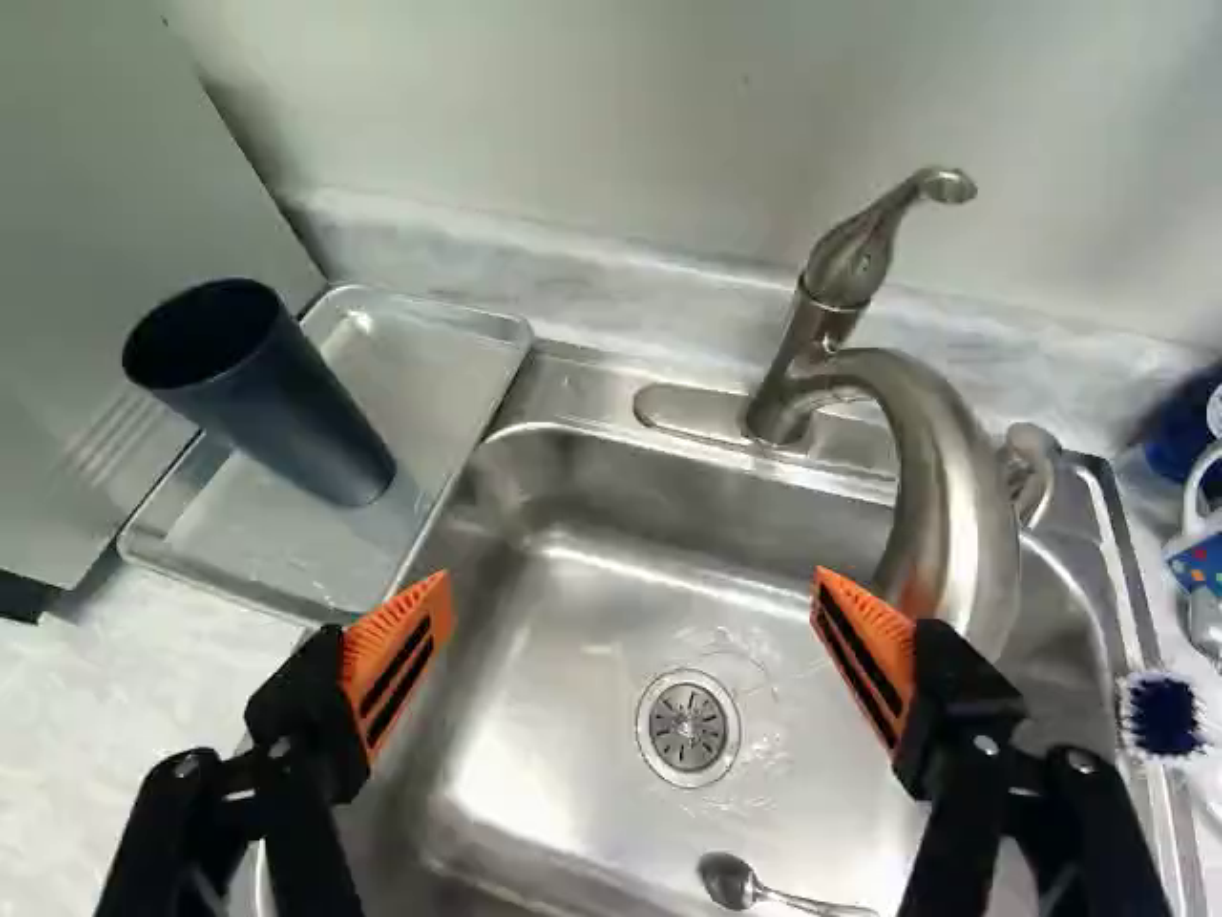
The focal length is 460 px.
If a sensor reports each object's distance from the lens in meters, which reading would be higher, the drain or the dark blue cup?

the drain

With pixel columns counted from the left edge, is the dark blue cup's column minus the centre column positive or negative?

negative

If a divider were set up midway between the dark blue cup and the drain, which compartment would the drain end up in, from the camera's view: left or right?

right

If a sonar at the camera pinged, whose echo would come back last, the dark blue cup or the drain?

the drain

